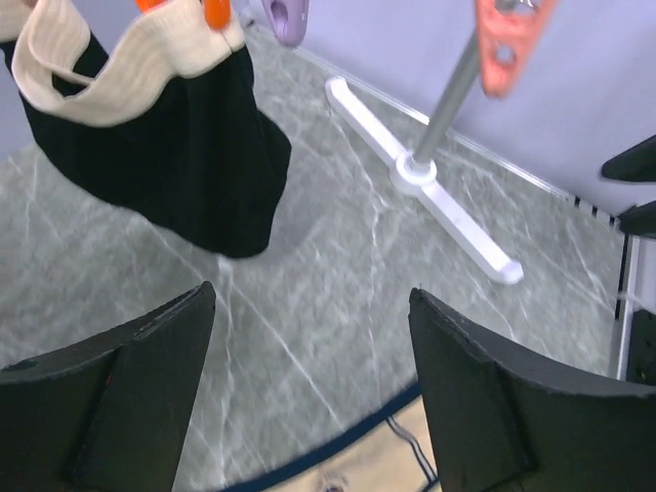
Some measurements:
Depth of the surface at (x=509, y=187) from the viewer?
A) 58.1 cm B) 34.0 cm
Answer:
A
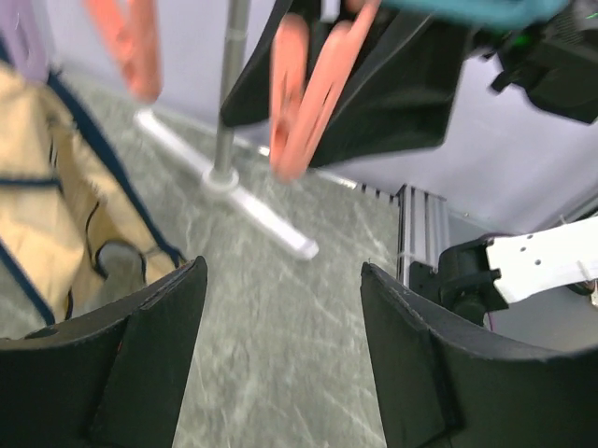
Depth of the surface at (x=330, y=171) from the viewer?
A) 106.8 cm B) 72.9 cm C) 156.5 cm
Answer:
B
